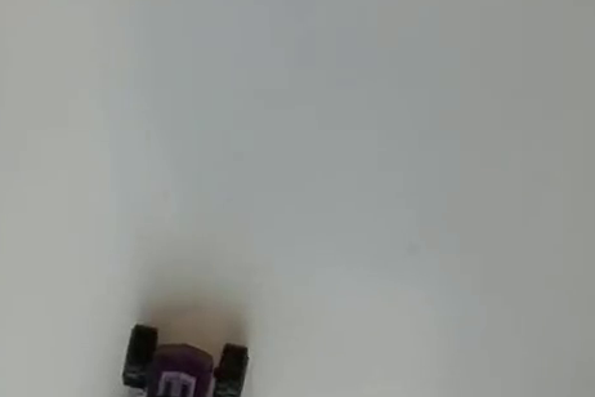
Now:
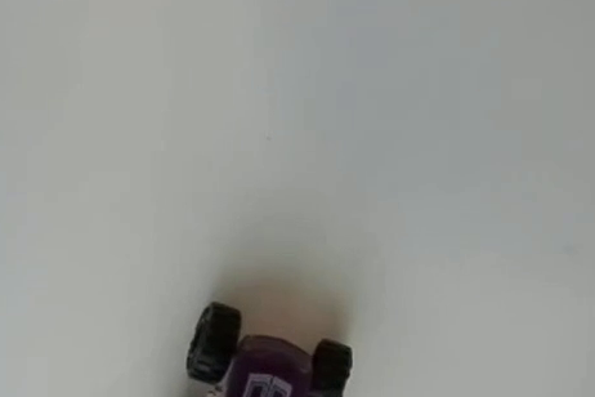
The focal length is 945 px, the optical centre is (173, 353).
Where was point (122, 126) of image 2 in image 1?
[54, 199]
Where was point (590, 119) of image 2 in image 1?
[410, 150]
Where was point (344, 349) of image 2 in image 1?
[242, 350]
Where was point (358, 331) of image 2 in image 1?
[256, 336]
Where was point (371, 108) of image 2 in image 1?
[241, 162]
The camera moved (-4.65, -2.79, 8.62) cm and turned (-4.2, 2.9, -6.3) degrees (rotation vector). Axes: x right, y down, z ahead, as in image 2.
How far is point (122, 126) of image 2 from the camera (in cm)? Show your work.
In image 1: (54, 199)
Lens distortion: small
Without the rotation = (54, 199) rotated by (4.2, -2.9, 6.3) degrees = (25, 110)
Parallax in x = 25 - 122 = -97 px
Pixels from centre = 25 - 173 = -148 px
Depth = (focal length * move right - pixels from centre * move ahead) / parallax = (945 * (-4.65) - (-148) * 8.62) / (-97) = (-4394.25 - (-1275.76)) / (-97) = -3118.49 / (-97) = 32.1 cm
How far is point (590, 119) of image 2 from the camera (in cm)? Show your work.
In image 1: (410, 150)
Lens distortion: small
Without the rotation = (410, 150) rotated by (4.2, -2.9, 6.3) degrees = (388, 104)
Parallax in x = 388 - 590 = -202 px
Pixels from centre = 388 - 173 = 215 px
Depth = (focal length * move right - pixels from centre * move ahead) / parallax = (945 * (-4.65) - 215 * 8.62) / (-202) = (-4394.25 - 1853.3) / (-202) = -6247.55 / (-202) = 30.9 cm
